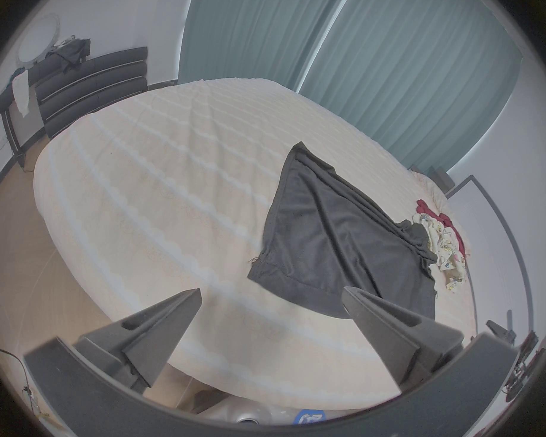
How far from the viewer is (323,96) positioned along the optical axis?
3.793 ft

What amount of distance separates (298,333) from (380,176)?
2.253ft

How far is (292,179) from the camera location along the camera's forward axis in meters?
0.315

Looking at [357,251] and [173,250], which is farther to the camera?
[357,251]

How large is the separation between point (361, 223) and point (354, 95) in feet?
4.687

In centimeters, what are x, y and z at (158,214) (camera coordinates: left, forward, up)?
(15.8, 18.1, 0.4)

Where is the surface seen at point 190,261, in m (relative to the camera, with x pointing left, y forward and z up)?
(0.100, 0.169, -0.052)

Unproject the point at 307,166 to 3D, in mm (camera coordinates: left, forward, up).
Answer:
(-85, 359, 126)

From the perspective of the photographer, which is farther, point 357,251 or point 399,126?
point 399,126

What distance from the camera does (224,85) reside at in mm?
573

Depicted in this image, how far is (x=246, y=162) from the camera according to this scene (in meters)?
0.301

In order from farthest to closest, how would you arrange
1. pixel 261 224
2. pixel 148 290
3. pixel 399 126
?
pixel 399 126 → pixel 261 224 → pixel 148 290

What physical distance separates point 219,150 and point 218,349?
331 millimetres

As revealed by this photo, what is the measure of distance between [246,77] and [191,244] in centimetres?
184.2

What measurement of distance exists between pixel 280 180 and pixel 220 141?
164mm

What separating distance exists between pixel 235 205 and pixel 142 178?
16.4 cm

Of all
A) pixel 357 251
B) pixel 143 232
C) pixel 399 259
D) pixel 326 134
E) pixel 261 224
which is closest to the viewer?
pixel 143 232

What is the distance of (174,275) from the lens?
0.501ft

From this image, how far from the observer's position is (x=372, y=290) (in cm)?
23.4

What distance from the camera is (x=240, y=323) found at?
152 mm

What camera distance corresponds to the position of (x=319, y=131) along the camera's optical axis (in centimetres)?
57.4

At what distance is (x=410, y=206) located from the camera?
54.8cm

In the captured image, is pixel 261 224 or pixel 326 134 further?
pixel 326 134
